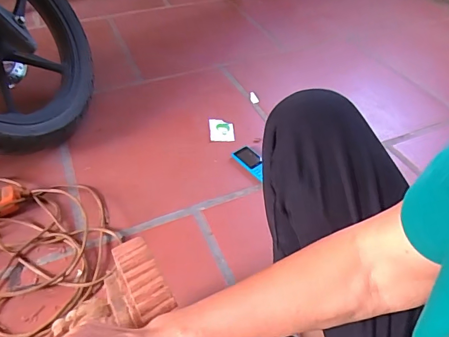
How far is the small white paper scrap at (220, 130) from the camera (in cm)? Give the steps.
Edge pixels: (209, 130), (234, 130)
True size ~ 6.4 cm
Size in the image = 234 - 209 = 25 px
Focal length ~ 390 px
Depth = focal length * true size / size in the image = 390 * 6.4 / 25 = 99.8 cm
